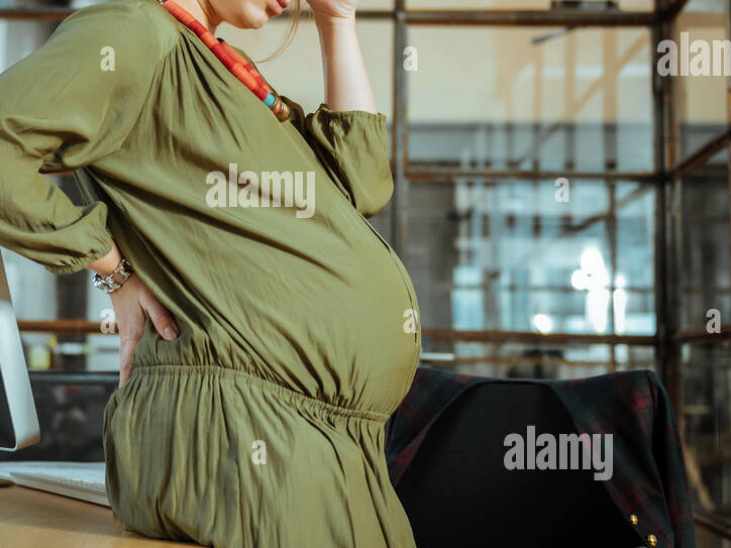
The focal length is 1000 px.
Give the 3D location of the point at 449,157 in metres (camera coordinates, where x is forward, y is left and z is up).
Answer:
(3.98, -0.33, 0.46)

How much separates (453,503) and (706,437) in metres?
2.11

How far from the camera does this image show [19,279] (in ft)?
12.7

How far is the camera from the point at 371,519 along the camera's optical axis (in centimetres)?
94

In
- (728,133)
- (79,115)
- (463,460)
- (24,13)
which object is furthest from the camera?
(24,13)

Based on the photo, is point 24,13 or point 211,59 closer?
point 211,59

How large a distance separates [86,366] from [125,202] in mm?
3112

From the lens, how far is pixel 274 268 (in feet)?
2.94

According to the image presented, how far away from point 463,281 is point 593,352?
1.80 feet

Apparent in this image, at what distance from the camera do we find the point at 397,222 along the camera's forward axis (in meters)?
3.96

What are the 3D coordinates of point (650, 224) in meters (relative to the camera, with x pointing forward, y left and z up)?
(3.97, -1.08, 0.19)

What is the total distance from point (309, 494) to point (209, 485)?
88mm

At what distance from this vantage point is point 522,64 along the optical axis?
13.1ft

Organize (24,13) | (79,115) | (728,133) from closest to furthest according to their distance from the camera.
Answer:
(79,115) < (728,133) < (24,13)

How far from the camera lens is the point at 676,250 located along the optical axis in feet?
12.7

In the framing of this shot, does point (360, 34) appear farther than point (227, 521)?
Yes

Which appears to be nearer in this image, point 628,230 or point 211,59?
point 211,59

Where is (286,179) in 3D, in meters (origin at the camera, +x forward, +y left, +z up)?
(0.95, 0.08, 0.09)

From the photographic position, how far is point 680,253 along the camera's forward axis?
384 cm

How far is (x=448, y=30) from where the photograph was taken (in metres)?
4.00

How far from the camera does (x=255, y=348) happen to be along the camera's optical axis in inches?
34.5

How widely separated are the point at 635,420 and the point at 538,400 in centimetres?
17

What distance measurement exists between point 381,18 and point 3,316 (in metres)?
3.23
